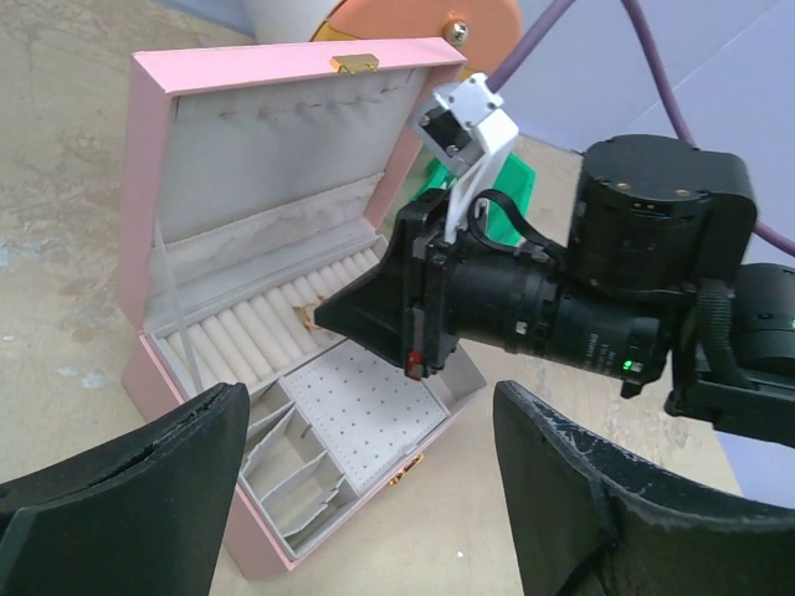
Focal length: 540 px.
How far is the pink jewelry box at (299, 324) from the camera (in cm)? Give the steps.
Physical span ≈ 28.3 cm
Edge pixels: (283, 45), (313, 549)
Span in the image = √((313 - 283)² + (549 - 45)²) = 505 px
Depth = focal length · physical span / span in the image = 540 · 28.3 / 505 = 30.3 cm
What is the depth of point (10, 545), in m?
0.057
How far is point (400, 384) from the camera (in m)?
0.423
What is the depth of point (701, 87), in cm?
88.5
